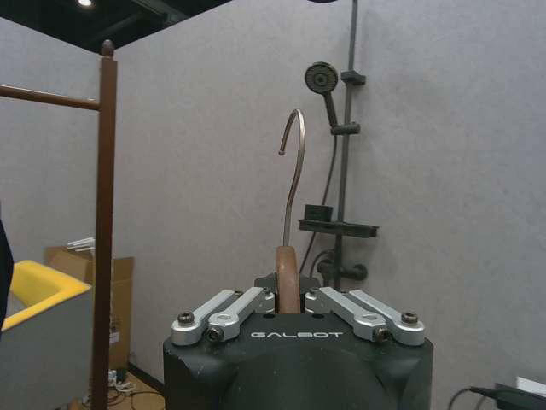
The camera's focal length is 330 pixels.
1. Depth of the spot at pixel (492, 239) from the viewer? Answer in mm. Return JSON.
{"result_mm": 1009}
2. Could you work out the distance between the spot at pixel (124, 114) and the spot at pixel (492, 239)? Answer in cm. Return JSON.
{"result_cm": 219.9}
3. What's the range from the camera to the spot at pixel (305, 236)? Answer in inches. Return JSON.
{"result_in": 54.9}
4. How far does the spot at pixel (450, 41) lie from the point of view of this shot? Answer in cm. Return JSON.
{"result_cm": 108.5}
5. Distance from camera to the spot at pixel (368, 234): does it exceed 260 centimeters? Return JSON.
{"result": false}
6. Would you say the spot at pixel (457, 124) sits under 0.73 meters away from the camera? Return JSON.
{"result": false}
